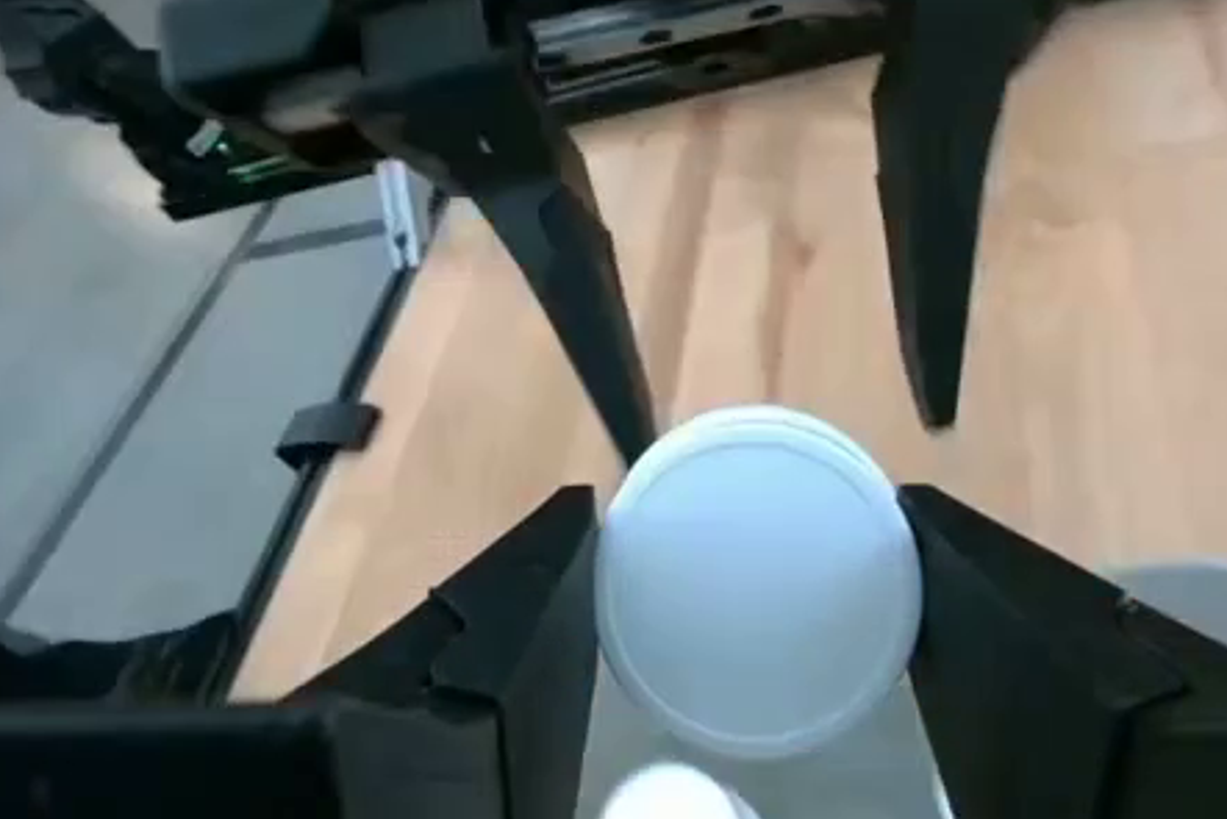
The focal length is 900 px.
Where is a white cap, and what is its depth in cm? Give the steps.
Pixel: (756, 562)
Edges: (759, 406), (759, 756)
Size in pixels = 756 − 406 = 350 px
Physical size ≈ 3.6 cm
Distance from the camera = focal length × physical size / size in pixels = 900 × 3.6 / 350 = 9.3 cm
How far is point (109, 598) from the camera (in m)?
1.772
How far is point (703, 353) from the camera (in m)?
0.408
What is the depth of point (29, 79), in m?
0.579
